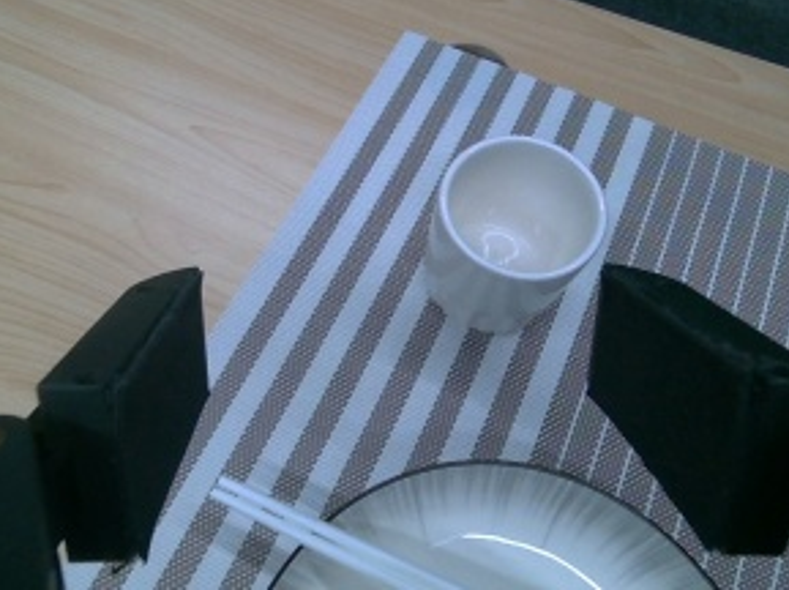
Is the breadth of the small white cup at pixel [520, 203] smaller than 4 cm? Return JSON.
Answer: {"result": false}
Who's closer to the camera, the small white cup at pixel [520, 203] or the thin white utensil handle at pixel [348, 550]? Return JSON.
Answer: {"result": "thin white utensil handle"}
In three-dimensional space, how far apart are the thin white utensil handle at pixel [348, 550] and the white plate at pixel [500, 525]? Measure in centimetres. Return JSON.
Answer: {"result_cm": 6.5}
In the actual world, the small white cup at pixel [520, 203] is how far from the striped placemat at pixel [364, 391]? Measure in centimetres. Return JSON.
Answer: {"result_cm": 10.8}
